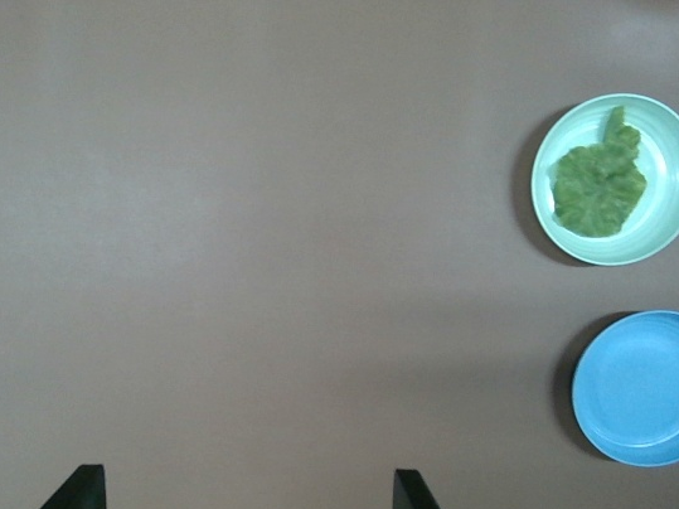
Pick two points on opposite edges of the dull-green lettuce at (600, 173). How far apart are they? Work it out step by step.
True span ~ 10.3 cm
Edge pixels: (576, 148), (633, 208)
Span in pixels = sqrt((633 - 576)**2 + (208 - 148)**2) = 83 px
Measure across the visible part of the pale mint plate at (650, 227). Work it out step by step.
True span ~ 19.7 cm
Edge pixels: (605, 96), (605, 265)
Span in pixels = 265 - 96 = 169 px
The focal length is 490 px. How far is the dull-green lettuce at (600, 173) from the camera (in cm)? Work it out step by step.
Depth = focal length * true span / span in pixels = 490 * 10.3 / 83 = 60.8 cm
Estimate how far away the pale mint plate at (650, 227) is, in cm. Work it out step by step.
Depth = focal length * true span / span in pixels = 490 * 19.7 / 169 = 57.1 cm
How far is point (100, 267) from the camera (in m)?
0.611
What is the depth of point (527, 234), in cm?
60.4
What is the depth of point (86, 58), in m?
0.586
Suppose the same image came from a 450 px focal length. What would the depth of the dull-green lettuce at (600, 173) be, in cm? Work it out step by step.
Depth = focal length * true span / span in pixels = 450 * 10.3 / 83 = 55.8 cm
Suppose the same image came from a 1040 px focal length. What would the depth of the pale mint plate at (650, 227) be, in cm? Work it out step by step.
Depth = focal length * true span / span in pixels = 1040 * 19.7 / 169 = 121.2 cm
